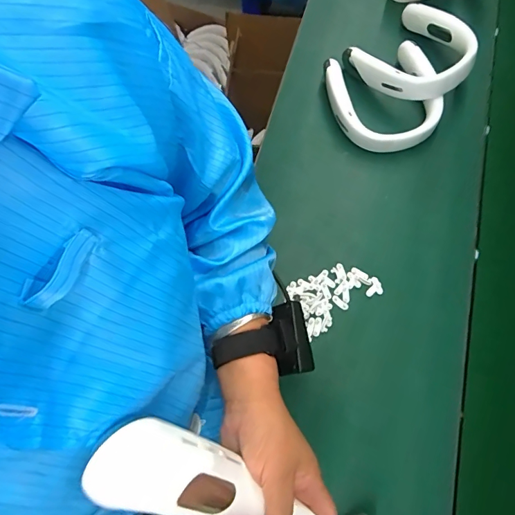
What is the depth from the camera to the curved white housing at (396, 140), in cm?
75.9
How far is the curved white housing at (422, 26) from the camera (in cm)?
77.3
